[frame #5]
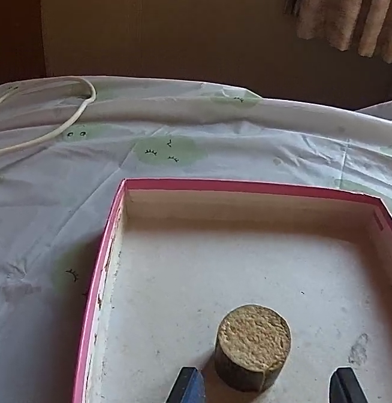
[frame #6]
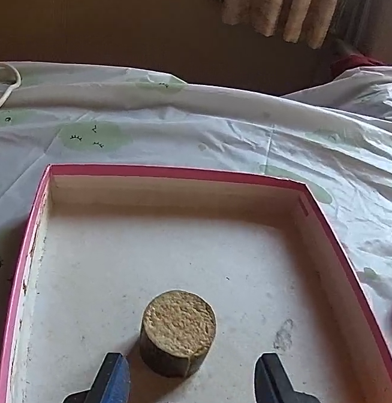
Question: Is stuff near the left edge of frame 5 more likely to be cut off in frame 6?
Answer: yes

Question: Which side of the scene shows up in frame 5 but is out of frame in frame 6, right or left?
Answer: left

